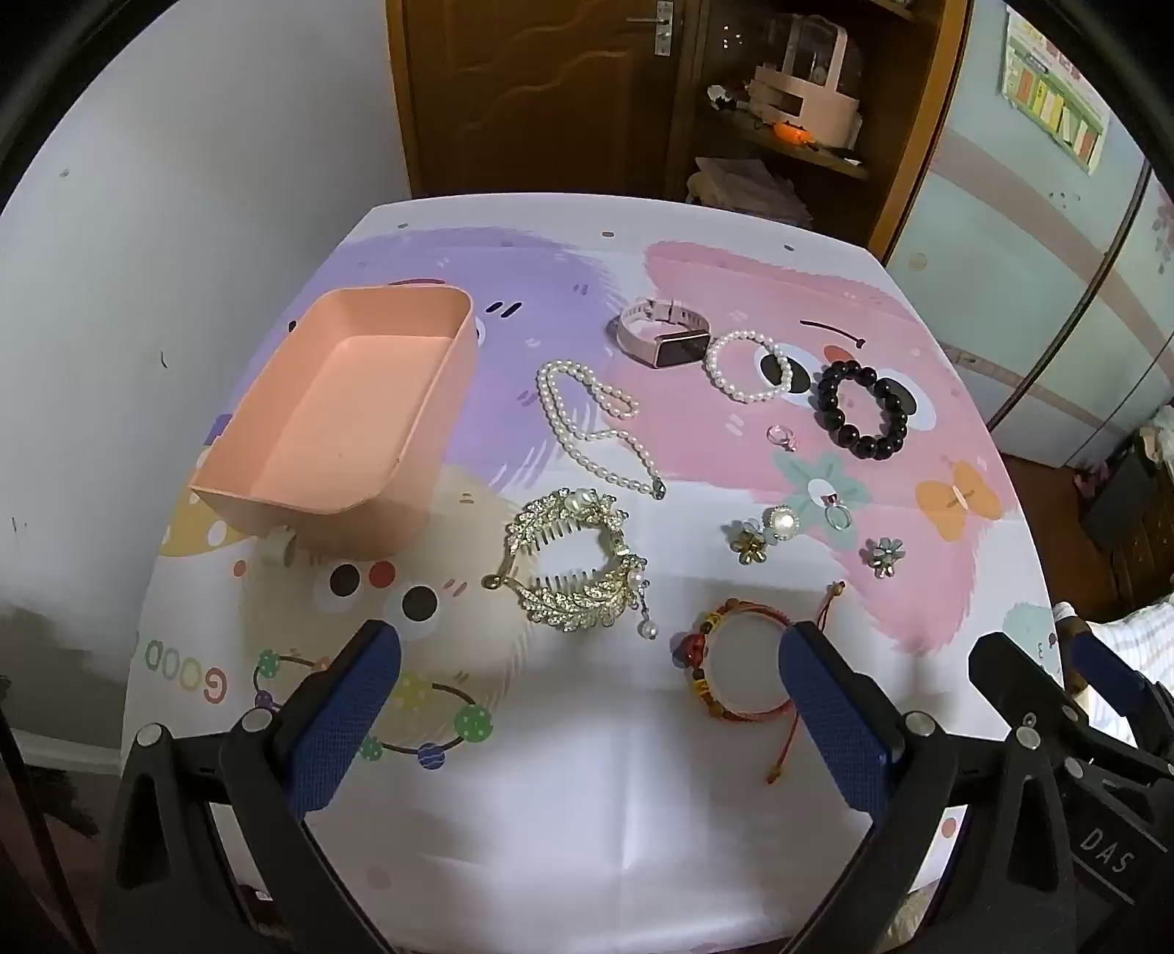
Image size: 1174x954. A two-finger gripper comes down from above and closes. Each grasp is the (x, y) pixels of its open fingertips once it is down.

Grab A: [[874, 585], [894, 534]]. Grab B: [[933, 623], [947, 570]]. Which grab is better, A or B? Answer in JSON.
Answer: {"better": "A", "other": "misses"}

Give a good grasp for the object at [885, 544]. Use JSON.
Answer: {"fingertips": [[864, 529], [898, 583]]}

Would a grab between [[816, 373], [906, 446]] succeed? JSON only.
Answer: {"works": true}

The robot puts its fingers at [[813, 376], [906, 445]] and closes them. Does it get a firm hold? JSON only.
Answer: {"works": true}

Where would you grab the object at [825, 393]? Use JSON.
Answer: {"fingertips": [[816, 374], [905, 449]]}

